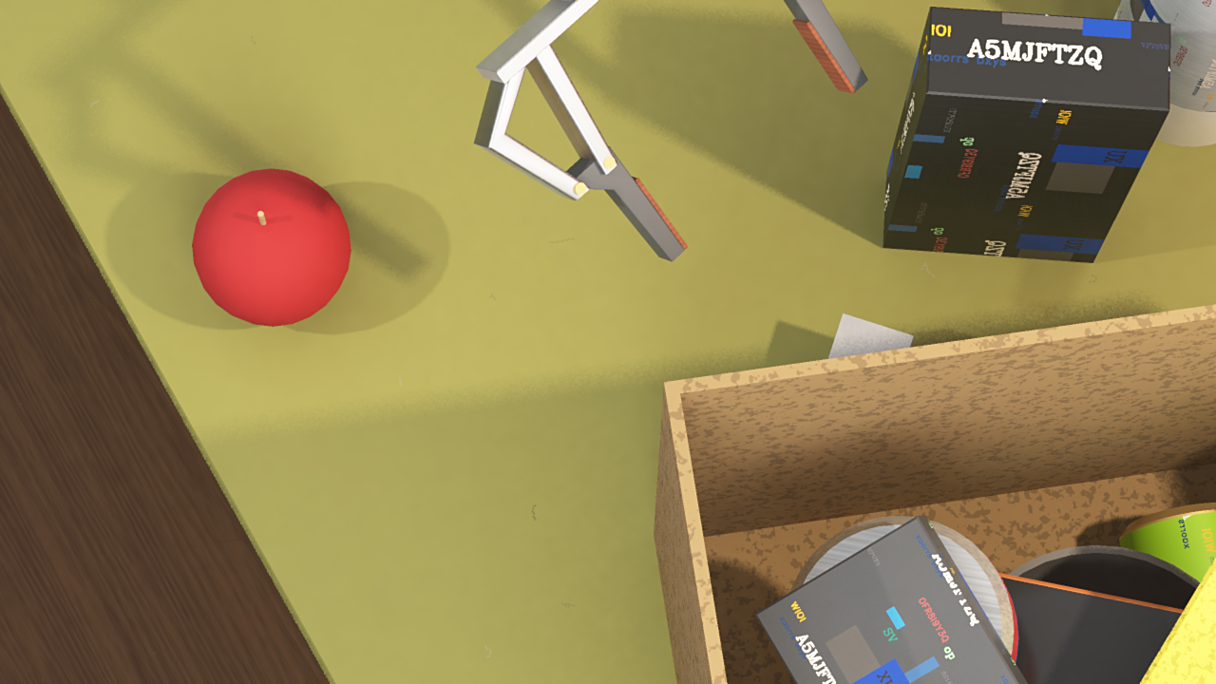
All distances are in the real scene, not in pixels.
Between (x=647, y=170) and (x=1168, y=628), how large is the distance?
32.3 cm

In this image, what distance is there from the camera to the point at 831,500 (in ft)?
3.73

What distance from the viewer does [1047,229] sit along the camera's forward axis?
1.17m

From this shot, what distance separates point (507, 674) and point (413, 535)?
0.07 metres

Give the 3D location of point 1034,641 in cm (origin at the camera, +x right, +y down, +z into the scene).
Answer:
(16.1, 11.3, 104.4)

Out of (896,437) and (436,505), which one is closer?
(896,437)

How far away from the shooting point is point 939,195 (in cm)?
114.1

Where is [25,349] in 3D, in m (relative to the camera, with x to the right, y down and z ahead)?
(-0.415, 0.005, 1.970)

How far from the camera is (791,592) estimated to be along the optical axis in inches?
39.00

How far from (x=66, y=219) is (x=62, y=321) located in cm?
7.7

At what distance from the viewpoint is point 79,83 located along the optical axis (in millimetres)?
1230

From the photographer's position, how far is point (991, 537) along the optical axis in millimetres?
1164

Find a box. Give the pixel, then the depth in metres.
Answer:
[1023, 132], 1.071 metres

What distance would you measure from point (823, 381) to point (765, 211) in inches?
9.99

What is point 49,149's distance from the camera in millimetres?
1221

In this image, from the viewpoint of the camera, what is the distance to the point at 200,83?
1.23m

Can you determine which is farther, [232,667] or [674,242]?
[232,667]
